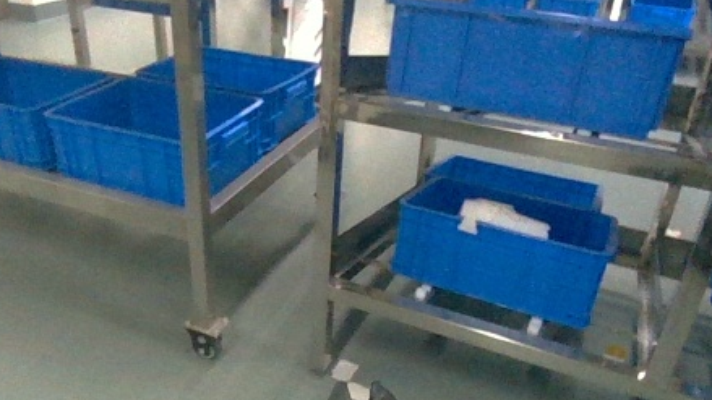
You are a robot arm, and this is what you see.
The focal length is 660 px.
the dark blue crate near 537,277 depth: 4.3 feet
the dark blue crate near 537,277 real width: 1.3 feet
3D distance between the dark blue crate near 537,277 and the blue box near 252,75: 3.5 feet
